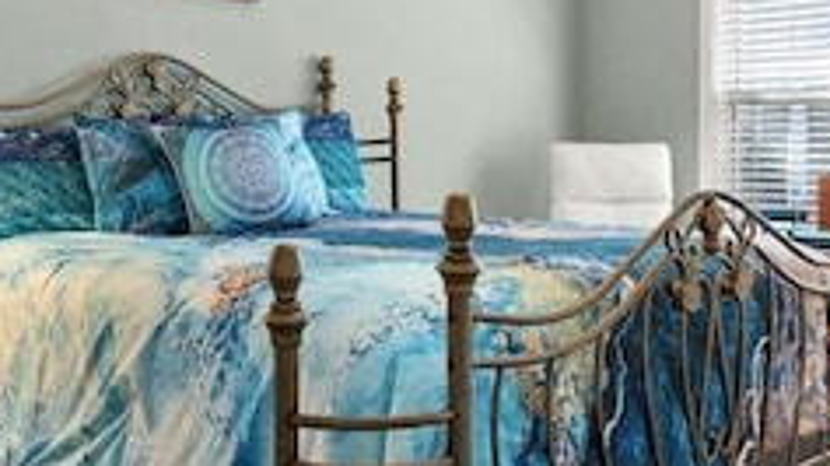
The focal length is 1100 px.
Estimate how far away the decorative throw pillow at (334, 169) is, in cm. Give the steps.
Edge pixels: (322, 113), (357, 214)
Actual span ≈ 38.2 cm
Apparent span = √((357 - 322)² + (214 - 113)²) = 107 px
Depth = focal length × actual span / apparent span = 1100 × 38.2 / 107 = 392.7 cm
